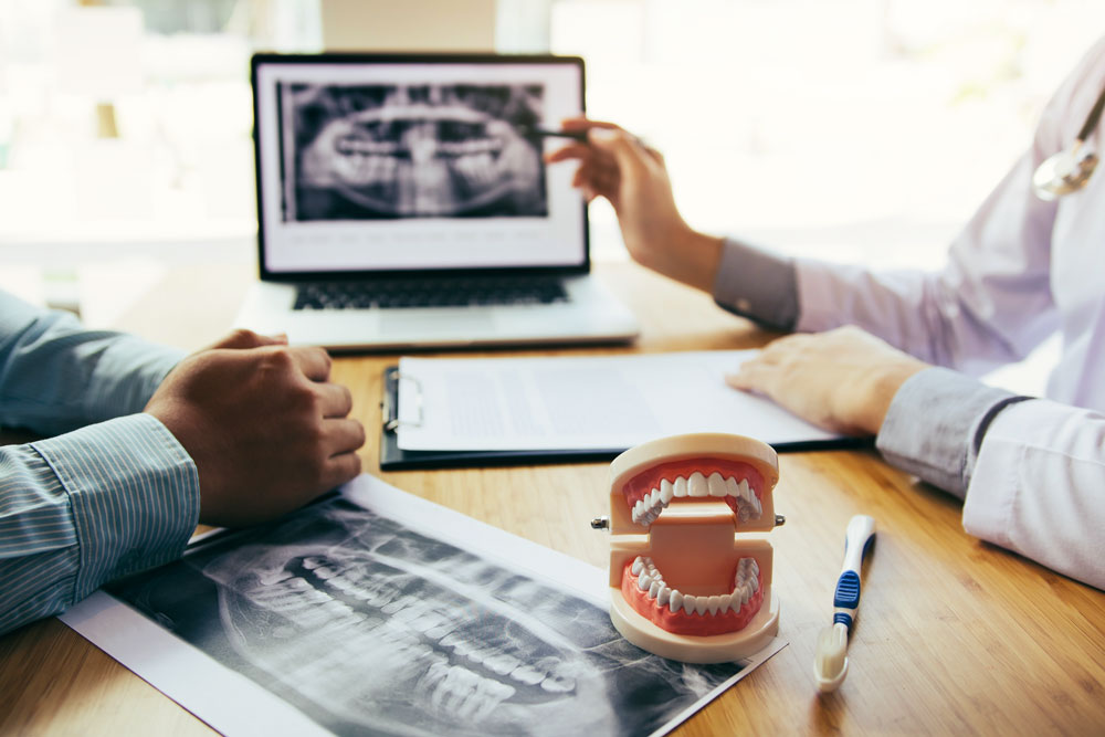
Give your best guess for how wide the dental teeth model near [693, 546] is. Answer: 3.0 in
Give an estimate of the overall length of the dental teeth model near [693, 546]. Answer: 4.2 in
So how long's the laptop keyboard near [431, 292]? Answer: 9.0 in
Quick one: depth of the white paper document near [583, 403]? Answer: 32.3 in
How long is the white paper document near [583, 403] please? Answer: 11.6 in
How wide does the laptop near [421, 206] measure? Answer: 10.6 in
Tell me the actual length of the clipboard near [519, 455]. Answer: 11.8 in
